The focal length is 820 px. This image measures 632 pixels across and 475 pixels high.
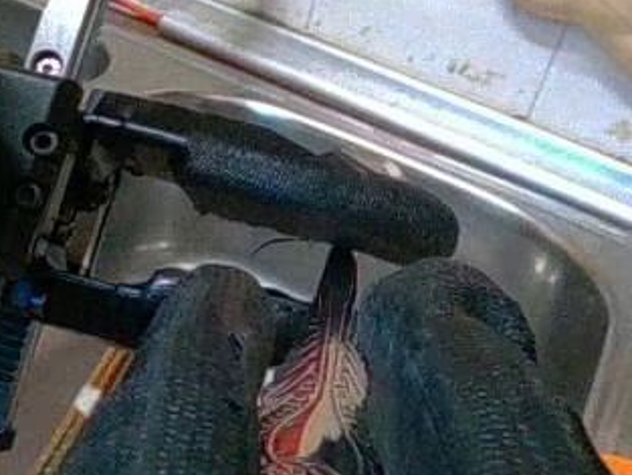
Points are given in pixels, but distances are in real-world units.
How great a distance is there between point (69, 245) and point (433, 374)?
120 millimetres

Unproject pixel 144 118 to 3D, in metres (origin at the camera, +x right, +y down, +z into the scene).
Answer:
(-0.035, -0.024, 0.164)

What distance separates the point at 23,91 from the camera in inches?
5.65

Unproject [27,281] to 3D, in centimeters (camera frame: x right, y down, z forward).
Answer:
(-5.9, 0.9, 16.1)

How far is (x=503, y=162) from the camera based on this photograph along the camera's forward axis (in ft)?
1.82

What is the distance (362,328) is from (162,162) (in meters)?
0.09

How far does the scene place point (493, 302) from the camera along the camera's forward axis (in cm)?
9.4

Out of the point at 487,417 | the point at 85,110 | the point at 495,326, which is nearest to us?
the point at 487,417

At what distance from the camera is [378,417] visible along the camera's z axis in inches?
3.33

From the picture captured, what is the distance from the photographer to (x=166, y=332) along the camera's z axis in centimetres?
8.2

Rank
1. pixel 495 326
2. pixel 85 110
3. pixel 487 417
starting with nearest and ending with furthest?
pixel 487 417, pixel 495 326, pixel 85 110

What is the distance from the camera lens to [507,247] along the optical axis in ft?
1.67

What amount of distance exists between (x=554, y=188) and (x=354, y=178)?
1.318 ft

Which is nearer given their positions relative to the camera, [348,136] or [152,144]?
[152,144]

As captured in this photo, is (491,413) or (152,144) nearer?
(491,413)

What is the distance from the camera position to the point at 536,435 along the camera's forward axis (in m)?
0.07

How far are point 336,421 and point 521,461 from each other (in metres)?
0.04

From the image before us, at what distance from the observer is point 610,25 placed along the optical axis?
0.52m

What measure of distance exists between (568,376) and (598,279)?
2.39 inches

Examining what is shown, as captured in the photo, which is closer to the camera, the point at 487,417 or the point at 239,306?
the point at 487,417

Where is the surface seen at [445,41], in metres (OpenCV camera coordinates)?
(0.091, -0.141, 0.590)

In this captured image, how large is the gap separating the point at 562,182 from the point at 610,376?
182mm

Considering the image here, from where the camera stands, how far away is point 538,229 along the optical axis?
0.50 metres
